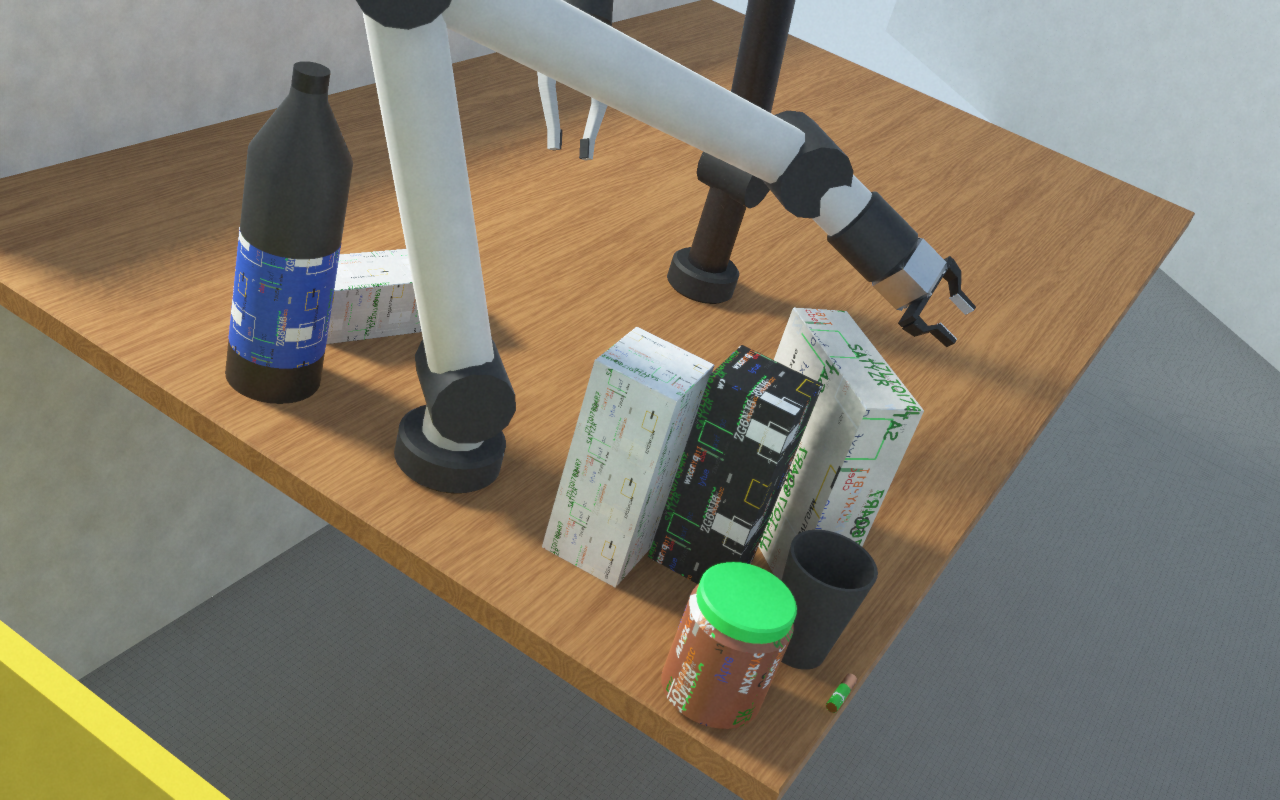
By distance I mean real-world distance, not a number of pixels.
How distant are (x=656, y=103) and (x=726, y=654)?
0.454m

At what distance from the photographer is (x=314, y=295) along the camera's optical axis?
1168mm

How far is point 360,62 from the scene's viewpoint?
184.4 centimetres

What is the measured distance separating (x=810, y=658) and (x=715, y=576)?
149 mm

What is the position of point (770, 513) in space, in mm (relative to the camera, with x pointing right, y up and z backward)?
(116, -101, -1169)

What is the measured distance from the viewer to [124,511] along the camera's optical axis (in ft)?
6.169

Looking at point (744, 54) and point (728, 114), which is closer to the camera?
point (728, 114)

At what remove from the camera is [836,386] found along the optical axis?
1.107 meters

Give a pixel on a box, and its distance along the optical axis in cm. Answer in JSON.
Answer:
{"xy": [625, 454], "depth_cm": 106.4}

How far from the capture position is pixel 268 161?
1.092 metres

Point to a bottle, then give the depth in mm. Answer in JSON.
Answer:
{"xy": [289, 245], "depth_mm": 1126}

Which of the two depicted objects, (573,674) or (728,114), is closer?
(573,674)

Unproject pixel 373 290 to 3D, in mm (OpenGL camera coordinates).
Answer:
(-266, 109, -1311)

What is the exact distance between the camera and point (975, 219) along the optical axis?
81.07 inches

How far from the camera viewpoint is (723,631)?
0.970 m

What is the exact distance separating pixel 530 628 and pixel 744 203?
65.3 cm

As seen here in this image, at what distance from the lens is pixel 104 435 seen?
5.789ft

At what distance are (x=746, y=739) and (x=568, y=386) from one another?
0.472m

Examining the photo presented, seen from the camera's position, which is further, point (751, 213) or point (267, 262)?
point (751, 213)
